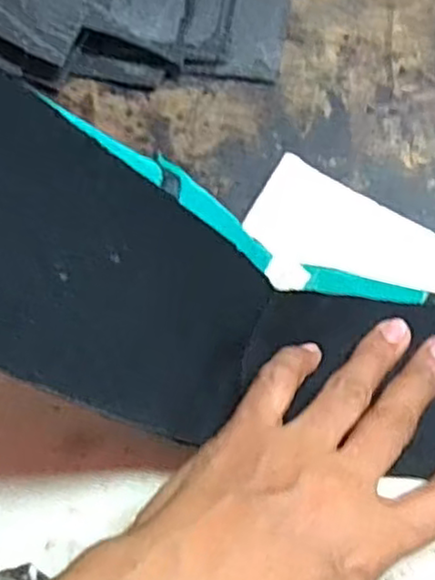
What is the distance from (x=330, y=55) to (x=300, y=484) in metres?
0.246

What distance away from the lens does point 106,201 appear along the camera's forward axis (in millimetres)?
227

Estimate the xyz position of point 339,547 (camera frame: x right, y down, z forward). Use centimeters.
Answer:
(4.0, 8.5, 22.3)

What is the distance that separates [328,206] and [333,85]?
0.087 m

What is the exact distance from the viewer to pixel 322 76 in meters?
0.376

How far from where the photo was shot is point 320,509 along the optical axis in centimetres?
22.7

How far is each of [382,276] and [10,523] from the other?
0.624 feet

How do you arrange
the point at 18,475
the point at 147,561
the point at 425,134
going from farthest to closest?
the point at 425,134 → the point at 18,475 → the point at 147,561

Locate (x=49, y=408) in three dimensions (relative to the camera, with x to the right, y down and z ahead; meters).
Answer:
(-0.072, 0.051, 0.302)

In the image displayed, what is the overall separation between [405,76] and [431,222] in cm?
8.6

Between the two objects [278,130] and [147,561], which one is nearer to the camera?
[147,561]

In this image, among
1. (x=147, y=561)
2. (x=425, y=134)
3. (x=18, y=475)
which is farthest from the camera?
(x=425, y=134)

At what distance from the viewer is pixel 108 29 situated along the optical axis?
1.189 ft

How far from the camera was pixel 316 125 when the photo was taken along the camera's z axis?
1.206 ft

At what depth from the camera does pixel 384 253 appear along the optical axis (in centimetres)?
31.6

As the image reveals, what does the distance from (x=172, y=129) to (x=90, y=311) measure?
0.562ft

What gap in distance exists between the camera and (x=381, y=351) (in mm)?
284

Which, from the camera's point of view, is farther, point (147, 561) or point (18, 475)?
point (18, 475)

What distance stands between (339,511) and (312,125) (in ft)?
0.698

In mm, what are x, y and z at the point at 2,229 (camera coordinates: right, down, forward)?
(-58, -16, 195)

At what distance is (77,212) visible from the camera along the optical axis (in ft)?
0.709

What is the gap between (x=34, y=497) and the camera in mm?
293
